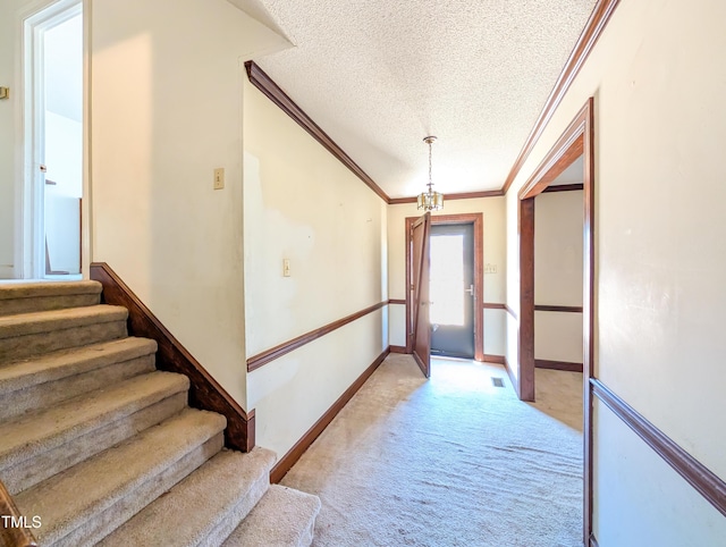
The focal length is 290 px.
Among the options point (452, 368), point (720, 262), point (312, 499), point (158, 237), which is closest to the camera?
point (720, 262)

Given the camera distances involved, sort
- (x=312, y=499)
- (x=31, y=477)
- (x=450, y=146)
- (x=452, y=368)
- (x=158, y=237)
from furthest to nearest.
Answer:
1. (x=452, y=368)
2. (x=450, y=146)
3. (x=158, y=237)
4. (x=312, y=499)
5. (x=31, y=477)

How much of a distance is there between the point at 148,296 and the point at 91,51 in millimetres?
1731

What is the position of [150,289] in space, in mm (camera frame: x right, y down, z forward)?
(-1311, 101, 1768)

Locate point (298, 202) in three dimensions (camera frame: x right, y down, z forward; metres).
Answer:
(-0.45, -0.49, 2.00)

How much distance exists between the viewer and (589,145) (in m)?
1.31

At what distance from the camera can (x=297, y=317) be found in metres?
1.97

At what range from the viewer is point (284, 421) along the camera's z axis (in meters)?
1.83

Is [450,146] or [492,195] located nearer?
[450,146]

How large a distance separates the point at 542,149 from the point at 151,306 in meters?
2.85

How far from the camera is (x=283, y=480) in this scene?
5.79 ft

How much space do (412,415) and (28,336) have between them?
253 cm

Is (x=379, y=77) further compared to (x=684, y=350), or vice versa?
(x=379, y=77)

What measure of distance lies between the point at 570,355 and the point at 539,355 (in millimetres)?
329

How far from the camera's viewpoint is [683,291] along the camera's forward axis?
0.78m

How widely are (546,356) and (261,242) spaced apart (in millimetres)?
3786

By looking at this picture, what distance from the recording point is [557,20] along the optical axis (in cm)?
123

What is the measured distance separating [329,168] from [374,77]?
943 millimetres

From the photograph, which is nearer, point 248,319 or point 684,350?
point 684,350

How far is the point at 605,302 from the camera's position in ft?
3.95

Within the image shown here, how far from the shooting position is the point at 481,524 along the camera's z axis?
1461 millimetres

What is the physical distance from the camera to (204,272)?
5.23 ft

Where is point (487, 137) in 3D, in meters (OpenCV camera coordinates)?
(1.01, -1.10, 2.34)
